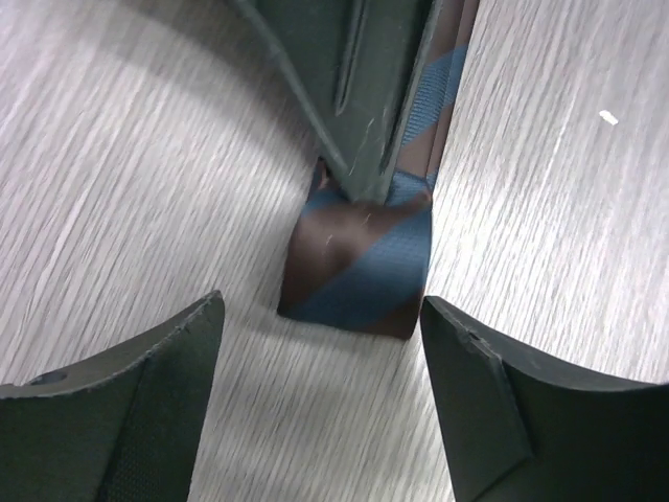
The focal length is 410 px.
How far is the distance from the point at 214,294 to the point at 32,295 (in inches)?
2.56

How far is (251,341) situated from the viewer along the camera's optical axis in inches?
6.04

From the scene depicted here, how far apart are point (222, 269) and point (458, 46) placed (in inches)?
5.26

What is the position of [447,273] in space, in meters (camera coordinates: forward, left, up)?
(0.166, -0.045, -0.008)

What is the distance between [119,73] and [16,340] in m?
0.105

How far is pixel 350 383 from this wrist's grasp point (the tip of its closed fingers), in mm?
34

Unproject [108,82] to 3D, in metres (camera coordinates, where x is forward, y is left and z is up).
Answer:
(0.156, 0.087, 0.066)

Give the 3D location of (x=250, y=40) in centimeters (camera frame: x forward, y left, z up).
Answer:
(16.5, 3.4, 8.6)

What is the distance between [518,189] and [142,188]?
0.499 ft

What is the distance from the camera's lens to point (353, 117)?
12.9cm

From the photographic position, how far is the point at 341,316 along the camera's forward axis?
0.451ft

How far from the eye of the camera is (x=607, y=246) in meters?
0.177

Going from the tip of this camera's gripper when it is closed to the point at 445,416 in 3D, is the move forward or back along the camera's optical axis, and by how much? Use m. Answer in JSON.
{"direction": "back", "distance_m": 0.027}

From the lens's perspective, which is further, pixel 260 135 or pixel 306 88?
pixel 260 135

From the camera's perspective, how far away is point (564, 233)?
6.89 inches

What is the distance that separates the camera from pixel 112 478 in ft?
0.233

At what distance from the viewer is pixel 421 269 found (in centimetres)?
13.2

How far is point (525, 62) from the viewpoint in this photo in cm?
18.1

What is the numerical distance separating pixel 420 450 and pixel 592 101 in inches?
6.63

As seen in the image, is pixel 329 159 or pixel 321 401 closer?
pixel 329 159

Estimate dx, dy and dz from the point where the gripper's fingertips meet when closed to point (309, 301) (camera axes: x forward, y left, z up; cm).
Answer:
(-1.3, 0.5, 0.2)

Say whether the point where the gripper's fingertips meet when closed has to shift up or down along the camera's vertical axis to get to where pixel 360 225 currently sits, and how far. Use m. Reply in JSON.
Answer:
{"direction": "up", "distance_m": 0.027}

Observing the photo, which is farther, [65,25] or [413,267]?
[65,25]

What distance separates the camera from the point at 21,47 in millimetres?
152

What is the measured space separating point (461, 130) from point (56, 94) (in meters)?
0.160
